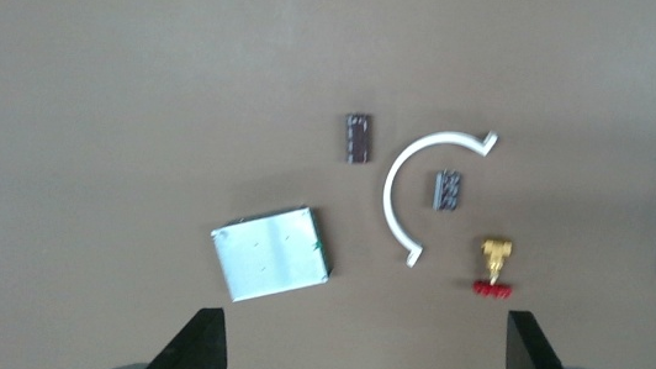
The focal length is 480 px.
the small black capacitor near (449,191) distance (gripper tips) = 45.0 cm.
